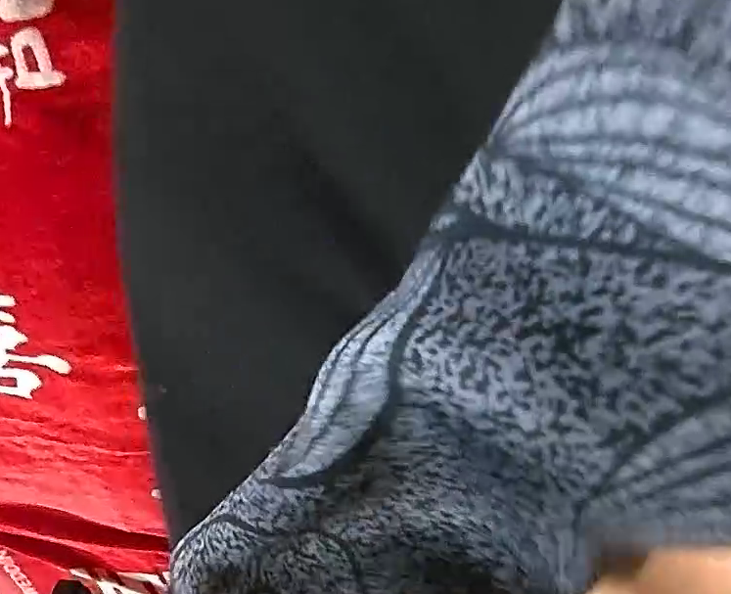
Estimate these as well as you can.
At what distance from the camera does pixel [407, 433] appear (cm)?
9.2 cm
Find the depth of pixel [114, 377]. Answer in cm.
58.2 cm
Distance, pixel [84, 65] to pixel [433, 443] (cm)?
40.0 cm
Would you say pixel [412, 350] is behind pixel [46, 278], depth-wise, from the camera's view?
No
